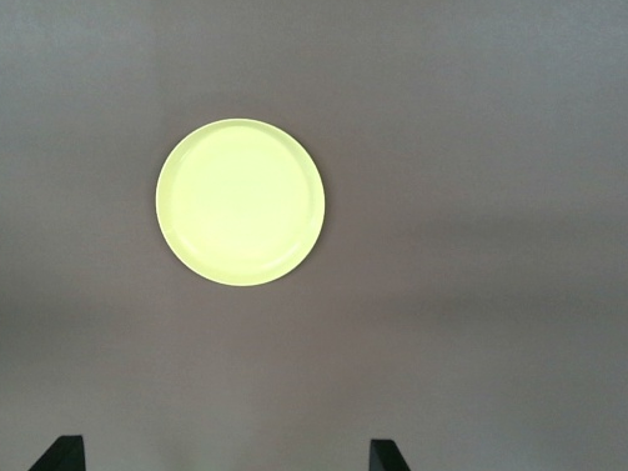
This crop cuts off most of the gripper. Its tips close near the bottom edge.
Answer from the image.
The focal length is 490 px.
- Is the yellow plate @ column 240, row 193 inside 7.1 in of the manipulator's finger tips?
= no
